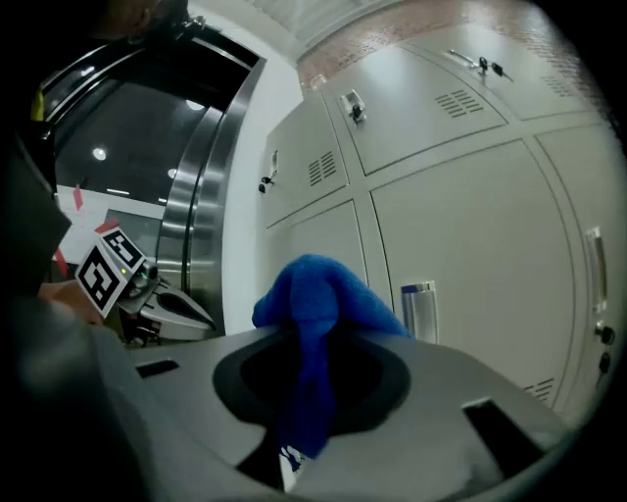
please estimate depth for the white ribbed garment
This image doesn't seem to have a white ribbed garment in it.

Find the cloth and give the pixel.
(x=315, y=299)

